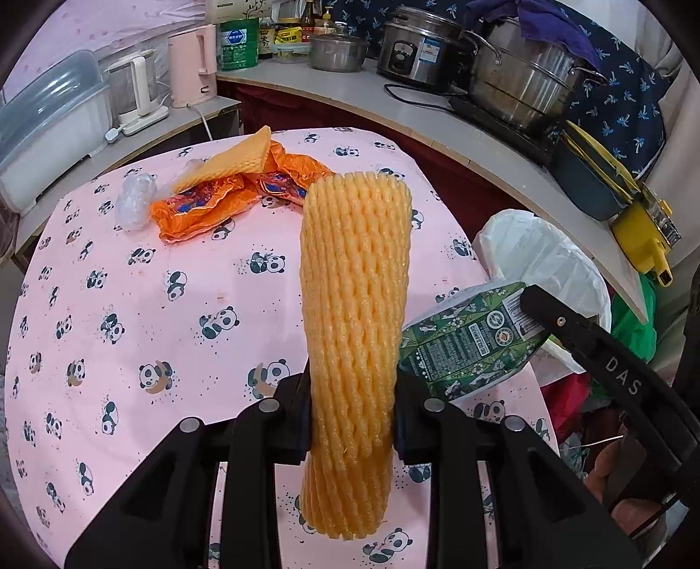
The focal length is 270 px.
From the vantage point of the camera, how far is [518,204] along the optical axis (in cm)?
37.9

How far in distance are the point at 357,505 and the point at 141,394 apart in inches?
7.81

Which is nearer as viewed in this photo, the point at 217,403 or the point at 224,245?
the point at 217,403

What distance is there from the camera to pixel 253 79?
0.527 meters

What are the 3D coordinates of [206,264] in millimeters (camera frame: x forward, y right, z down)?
(241, -144, -20)

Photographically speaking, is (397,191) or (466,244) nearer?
(397,191)

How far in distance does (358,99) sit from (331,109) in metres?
0.062

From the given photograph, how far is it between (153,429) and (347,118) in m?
0.584

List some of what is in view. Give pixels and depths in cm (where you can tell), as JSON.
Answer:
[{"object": "bin", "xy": [538, 254], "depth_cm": 38.4}, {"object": "desk", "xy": [131, 315], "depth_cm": 19.6}, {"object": "orange foam net sleeve", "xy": [355, 333]}]

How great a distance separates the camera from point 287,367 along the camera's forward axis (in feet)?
0.658

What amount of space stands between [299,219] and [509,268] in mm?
374

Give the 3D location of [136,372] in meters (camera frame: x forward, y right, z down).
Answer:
(0.169, -0.186, 0.076)

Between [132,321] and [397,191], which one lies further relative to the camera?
[132,321]

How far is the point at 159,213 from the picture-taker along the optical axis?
0.237 m

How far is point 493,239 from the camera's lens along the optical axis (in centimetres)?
29.7

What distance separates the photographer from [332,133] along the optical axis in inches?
16.07

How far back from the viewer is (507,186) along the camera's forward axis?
371 millimetres

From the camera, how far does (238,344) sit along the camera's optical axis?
20.4 cm
